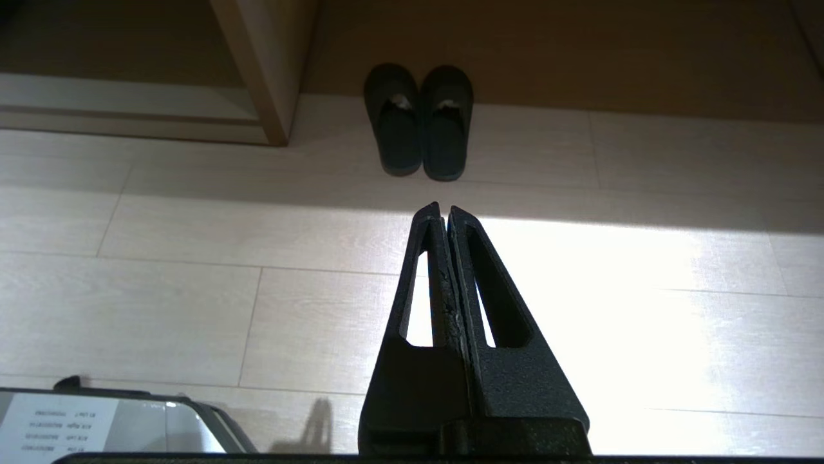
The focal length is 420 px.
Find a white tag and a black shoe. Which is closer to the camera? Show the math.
White tag: pixel (55, 426), depth ≈ 38.5 cm
Black shoe: pixel (390, 89), depth ≈ 82.2 cm
Compare the depths: 38.5 < 82.2
Closer: white tag
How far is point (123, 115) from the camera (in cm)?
74.6
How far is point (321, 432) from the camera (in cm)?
60.9
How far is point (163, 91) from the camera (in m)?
0.764
